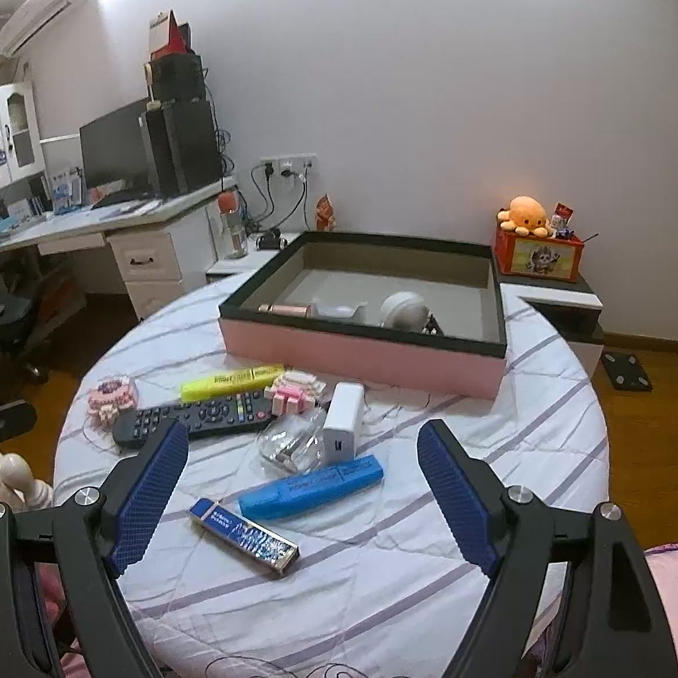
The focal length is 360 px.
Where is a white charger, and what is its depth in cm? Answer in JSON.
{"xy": [344, 424], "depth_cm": 24.3}
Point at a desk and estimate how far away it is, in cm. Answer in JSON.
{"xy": [118, 225], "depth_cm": 111.5}
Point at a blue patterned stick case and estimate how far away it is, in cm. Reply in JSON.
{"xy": [244, 536], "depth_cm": 19.6}
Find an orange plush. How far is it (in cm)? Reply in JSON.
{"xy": [525, 216], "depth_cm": 99.4}
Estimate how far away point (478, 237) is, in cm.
128.2
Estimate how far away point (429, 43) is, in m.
0.910
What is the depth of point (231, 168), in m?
1.448
